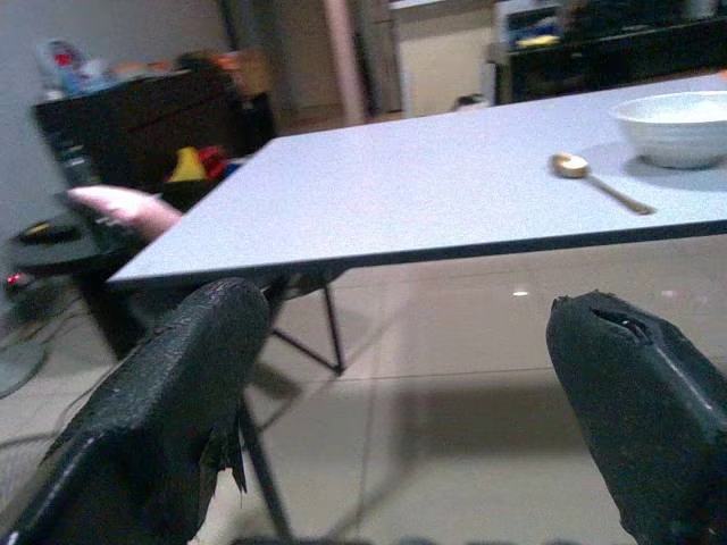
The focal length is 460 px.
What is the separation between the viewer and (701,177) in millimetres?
478

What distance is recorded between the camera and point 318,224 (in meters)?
0.54

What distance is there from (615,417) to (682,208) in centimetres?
44.1

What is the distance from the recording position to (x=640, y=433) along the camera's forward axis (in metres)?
0.07

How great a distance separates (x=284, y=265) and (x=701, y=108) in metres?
0.53

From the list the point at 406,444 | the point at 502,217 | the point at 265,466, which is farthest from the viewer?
the point at 406,444

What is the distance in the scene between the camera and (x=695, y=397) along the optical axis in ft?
0.20

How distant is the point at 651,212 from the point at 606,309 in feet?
1.37

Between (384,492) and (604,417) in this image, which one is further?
(384,492)

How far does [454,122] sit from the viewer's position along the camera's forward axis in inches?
35.68

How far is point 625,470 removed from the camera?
0.07m

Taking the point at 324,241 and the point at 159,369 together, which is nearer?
the point at 159,369

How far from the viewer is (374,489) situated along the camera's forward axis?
94.0 centimetres

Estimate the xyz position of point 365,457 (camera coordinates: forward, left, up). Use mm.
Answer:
(1011, 0, -403)

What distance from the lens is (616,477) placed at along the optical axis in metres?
0.08

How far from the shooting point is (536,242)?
42.4 cm

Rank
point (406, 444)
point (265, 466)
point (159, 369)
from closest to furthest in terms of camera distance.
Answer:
point (159, 369), point (265, 466), point (406, 444)

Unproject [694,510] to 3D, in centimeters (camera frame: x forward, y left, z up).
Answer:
(6.1, -4.4, -3.2)

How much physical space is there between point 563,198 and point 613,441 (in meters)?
0.46

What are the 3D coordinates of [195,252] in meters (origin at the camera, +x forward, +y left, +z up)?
(0.521, 0.191, 0.023)

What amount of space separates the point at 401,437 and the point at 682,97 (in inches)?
32.21

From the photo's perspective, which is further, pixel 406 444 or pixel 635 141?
pixel 406 444
